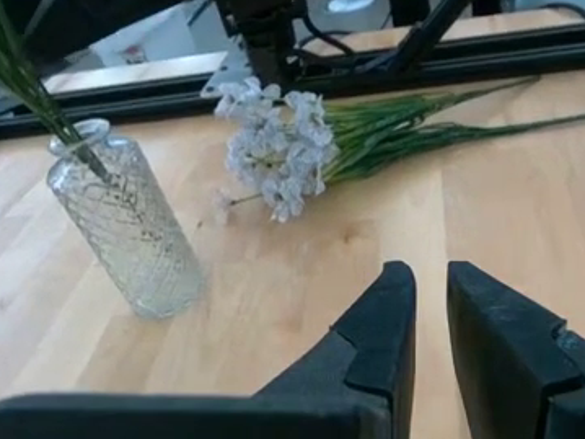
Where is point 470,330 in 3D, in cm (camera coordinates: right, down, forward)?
(2.9, 1.8, 8.4)

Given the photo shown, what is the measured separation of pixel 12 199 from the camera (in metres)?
0.57

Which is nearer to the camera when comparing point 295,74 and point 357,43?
point 295,74

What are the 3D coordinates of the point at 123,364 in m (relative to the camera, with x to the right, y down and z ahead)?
(-0.106, 0.093, 0.363)

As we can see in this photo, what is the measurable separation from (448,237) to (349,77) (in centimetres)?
26.2

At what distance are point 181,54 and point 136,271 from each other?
2.18 metres

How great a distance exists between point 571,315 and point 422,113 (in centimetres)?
23.2

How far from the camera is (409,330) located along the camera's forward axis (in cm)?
7.9

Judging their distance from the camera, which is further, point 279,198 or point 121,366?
point 279,198

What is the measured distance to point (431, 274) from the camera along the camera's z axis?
0.34m

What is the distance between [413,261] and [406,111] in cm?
15.5

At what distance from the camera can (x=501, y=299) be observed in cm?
8.2

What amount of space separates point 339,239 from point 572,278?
0.17 metres

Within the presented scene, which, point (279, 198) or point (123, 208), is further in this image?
point (279, 198)

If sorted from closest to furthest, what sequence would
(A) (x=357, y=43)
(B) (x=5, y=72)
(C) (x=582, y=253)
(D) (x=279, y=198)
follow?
(B) (x=5, y=72)
(C) (x=582, y=253)
(D) (x=279, y=198)
(A) (x=357, y=43)

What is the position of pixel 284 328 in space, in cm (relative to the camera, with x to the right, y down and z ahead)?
(-0.4, 7.0, 34.6)

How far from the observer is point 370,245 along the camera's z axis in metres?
0.38

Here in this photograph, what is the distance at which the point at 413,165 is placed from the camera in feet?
1.46

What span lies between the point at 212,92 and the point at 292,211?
249mm

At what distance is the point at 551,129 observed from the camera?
433mm

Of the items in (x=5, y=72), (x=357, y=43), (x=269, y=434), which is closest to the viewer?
(x=269, y=434)

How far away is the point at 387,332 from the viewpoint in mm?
73

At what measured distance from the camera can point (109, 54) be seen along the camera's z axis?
230.8cm
